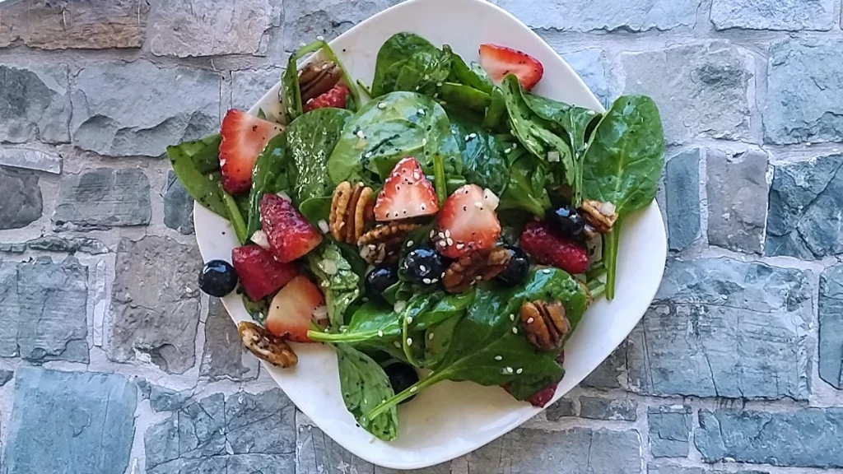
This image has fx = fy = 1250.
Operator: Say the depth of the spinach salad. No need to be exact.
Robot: The spinach salad sits about 495 mm away.
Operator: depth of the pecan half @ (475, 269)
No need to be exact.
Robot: Looks like 490 mm.
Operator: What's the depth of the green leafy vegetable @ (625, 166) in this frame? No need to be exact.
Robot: Depth: 511 mm.
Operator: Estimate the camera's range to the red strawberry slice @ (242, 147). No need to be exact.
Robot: The depth is 529 mm.
